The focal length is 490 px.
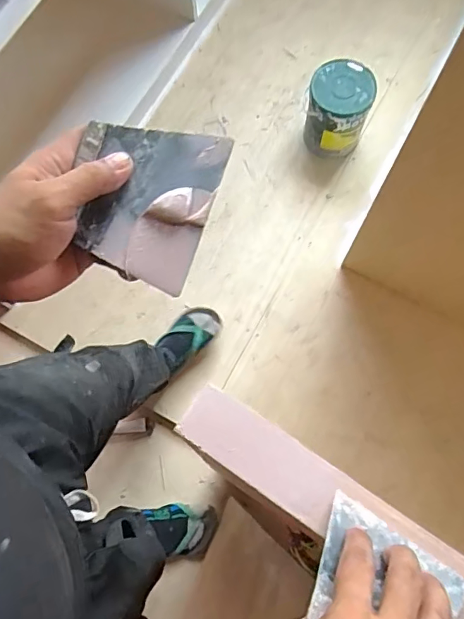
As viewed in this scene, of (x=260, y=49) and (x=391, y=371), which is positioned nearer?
(x=391, y=371)

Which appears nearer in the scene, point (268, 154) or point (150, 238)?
point (150, 238)

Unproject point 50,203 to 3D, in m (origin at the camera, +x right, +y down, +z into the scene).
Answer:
(-0.110, -0.064, 0.295)

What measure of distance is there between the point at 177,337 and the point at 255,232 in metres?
0.432

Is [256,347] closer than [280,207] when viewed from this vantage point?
Yes

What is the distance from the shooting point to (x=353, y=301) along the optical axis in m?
1.276

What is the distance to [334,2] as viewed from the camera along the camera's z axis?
1451 millimetres

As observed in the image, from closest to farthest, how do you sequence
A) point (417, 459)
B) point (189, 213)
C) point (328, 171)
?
point (189, 213), point (417, 459), point (328, 171)

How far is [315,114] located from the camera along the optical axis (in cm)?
121.5

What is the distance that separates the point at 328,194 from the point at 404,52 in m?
0.468

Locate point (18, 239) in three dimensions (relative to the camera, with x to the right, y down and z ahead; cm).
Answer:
(-12.8, -4.2, 29.2)

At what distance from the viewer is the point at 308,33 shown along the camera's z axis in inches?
55.99

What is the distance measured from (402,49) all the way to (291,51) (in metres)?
0.314

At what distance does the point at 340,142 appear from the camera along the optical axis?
127.5 cm

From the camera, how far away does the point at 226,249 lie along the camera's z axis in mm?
1455

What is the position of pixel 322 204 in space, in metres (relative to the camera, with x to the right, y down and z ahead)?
(0.250, -0.291, 1.356)

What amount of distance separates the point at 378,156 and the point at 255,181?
1.156 ft

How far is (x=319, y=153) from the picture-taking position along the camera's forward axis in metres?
1.342

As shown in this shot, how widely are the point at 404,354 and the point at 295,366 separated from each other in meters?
0.273

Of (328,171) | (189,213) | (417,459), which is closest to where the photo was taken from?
(189,213)

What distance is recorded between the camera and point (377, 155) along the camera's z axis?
4.311 ft

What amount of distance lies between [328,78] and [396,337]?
0.659 m

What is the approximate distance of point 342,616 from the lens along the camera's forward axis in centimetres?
28.2
